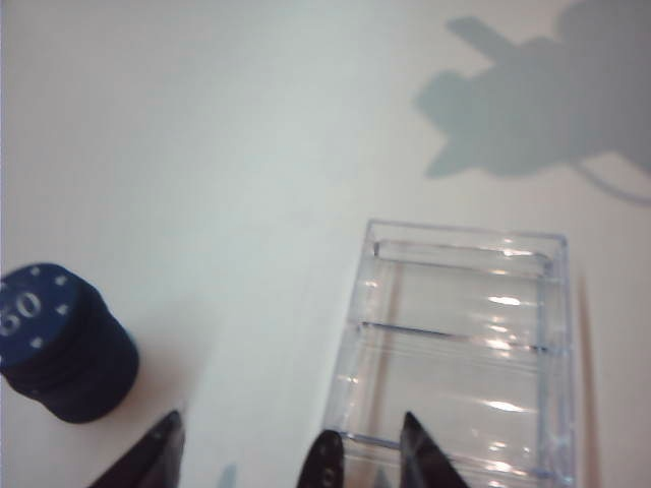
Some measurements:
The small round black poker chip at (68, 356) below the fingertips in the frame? no
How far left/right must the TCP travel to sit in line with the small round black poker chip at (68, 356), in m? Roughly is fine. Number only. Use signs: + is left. +0.08
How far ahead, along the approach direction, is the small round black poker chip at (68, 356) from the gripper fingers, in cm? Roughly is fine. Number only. 5
